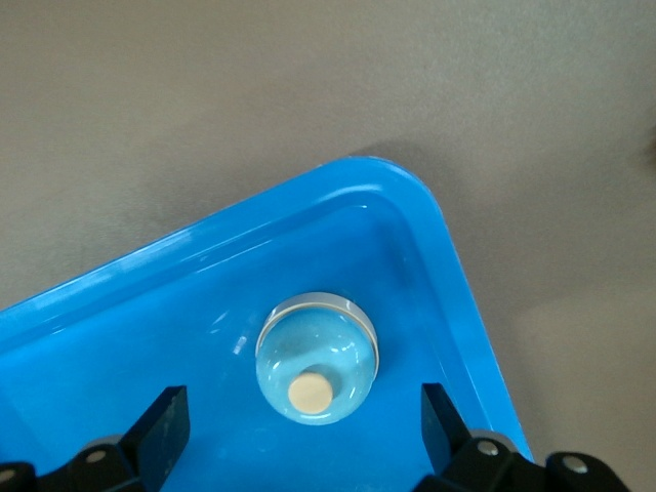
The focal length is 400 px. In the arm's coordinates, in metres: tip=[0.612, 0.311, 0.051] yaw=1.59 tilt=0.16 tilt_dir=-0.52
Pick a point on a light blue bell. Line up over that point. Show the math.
Light blue bell: at (316, 363)
Spot straight below the gripper: (307, 377)
Gap right in the picture ≈ 0.004 m
Gap up in the picture ≈ 0.004 m
Picture right, in the arm's axes = (cos(yaw), sin(yaw)) = (cos(1.59), sin(1.59)) = (-0.019, 1.000)
Picture up, in the arm's axes = (-sin(yaw), cos(yaw)) = (-1.000, -0.019)
Move = gap right × picture right + gap up × picture up = 0.004 × (-0.019, 1.000) + 0.004 × (-1.000, -0.019) = (-0.004, 0.004) m
New position = tip + move = (0.612, 0.311) + (-0.004, 0.004) = (0.608, 0.315) m
Length of the move = √((-0.004)² + 0.004²) = 0.006 m
Lined up before moving (within 0.02 m)? 0.006 < 0.02, so yes
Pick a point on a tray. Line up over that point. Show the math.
Tray: at (410, 196)
Spot straight below the gripper: (307, 377)
Gap right in the picture ≈ 0.043 m
Gap up in the picture ≈ 0.077 m
Picture right, in the arm's axes = (cos(yaw), sin(yaw)) = (cos(1.59), sin(1.59)) = (-0.019, 1.000)
Picture up, in the arm's axes = (-sin(yaw), cos(yaw)) = (-1.000, -0.019)
Move = gap right × picture right + gap up × picture up = 0.043 × (-0.019, 1.000) + 0.077 × (-1.000, -0.019) = (-0.078, 0.042) m
New position = tip + move = (0.612, 0.311) + (-0.078, 0.042) = (0.534, 0.353) m
Length of the move = √((-0.078)² + 0.042²) = 0.089 m
Lined up before moving (within 0.02 m)? 0.089 ≥ 0.02, so no
